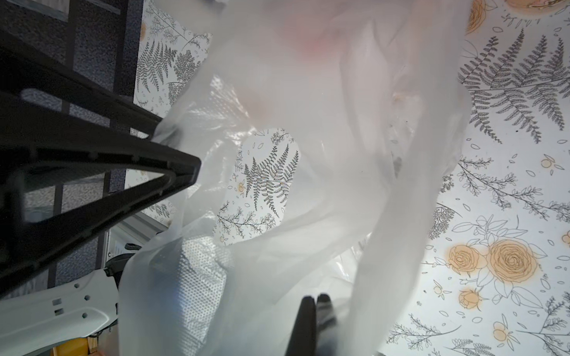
- If I'm looking through this camera, how far away is the spot at pixel [63, 30]?
[A] 1162 millimeters [B] 534 millimeters [C] 5503 millimeters [D] 2529 millimeters
- B
- Find out if the spot at pixel [519, 85] is farther than 450 millimeters from the camera
[A] No [B] Yes
- A
- Compare the spot at pixel [57, 1] with the spot at pixel [531, 262]: which one is closer to the camera?
[A] the spot at pixel [531, 262] [B] the spot at pixel [57, 1]
- A
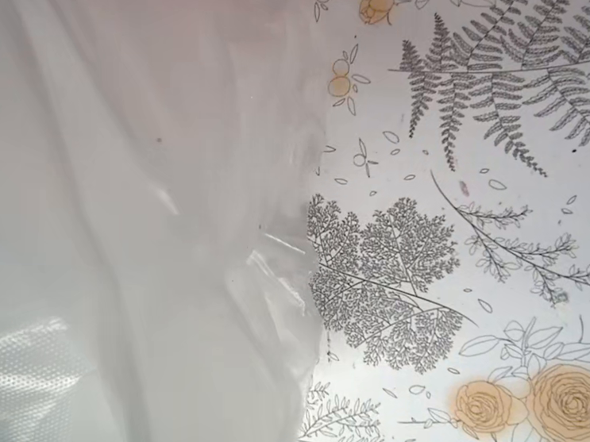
- If I'm looking through this camera, how far away is the spot at pixel [555, 155]?
[A] 555 millimeters [B] 288 millimeters
- B
- Find out if the spot at pixel [463, 5] is farther than 200 millimeters from the camera
[A] No [B] Yes
- B
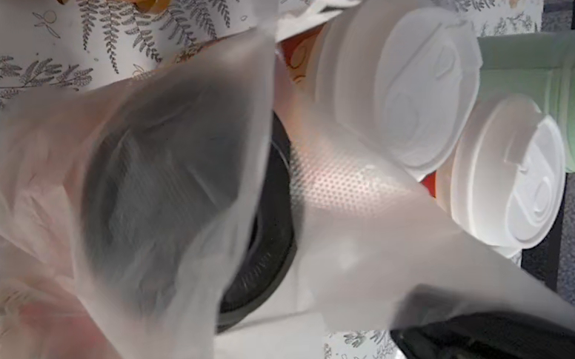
- If I'm looking through this camera, how far away is the spot at pixel [502, 81]?
[A] 457 millimeters [B] 932 millimeters
- A
- Find out if the spot at pixel [18, 9] is farther than 200 millimeters from the camera
[A] Yes [B] No
- A
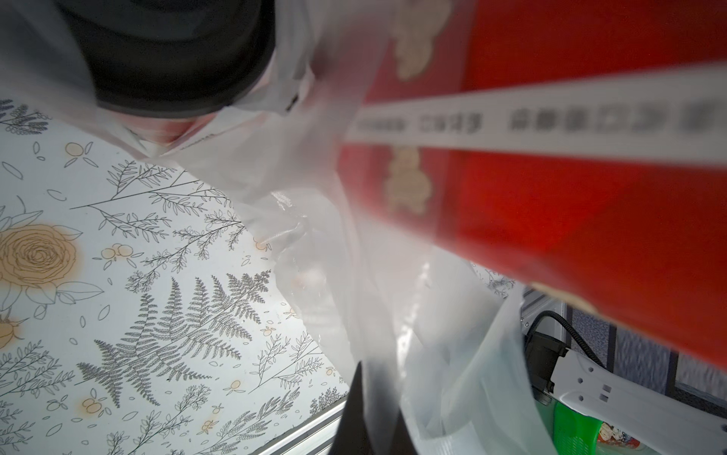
- If I'm looking through this camera, how far away is the spot at pixel [228, 234]?
[A] 389 millimeters [B] 158 millimeters [C] 248 millimeters [D] 101 millimeters
- C
- Find out if the spot at pixel [77, 205] is farther than 80 millimeters from the camera
[A] Yes [B] No
- A
